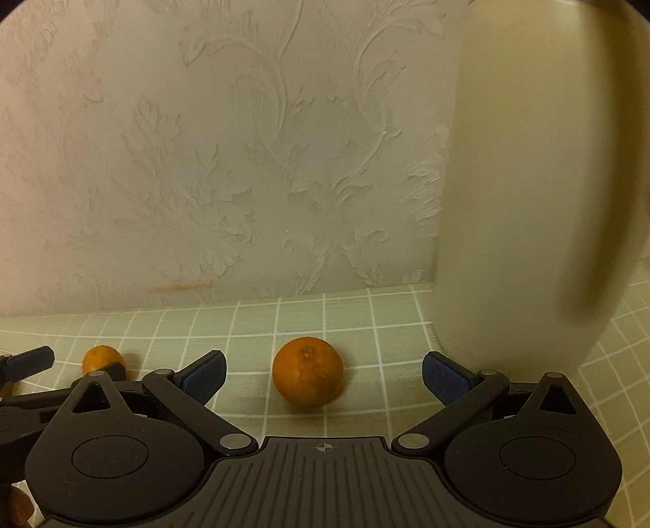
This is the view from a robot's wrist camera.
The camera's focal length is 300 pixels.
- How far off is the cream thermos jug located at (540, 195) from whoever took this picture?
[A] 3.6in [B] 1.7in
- A
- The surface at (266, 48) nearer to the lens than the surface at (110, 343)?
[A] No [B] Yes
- B
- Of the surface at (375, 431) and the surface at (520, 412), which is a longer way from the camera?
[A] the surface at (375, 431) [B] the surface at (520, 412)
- A
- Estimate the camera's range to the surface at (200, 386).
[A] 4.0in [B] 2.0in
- A
